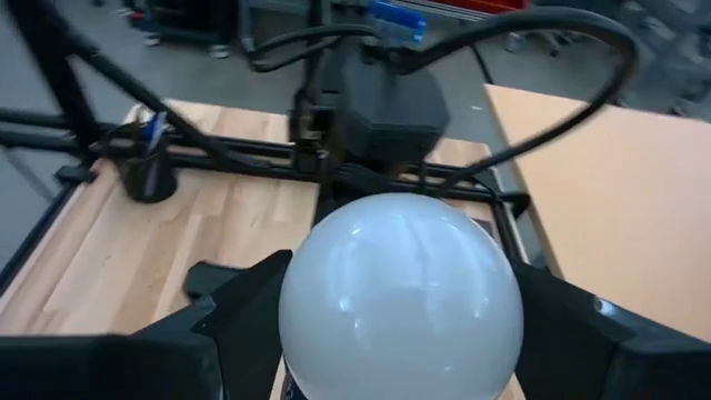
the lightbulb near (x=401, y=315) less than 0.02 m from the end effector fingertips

No.

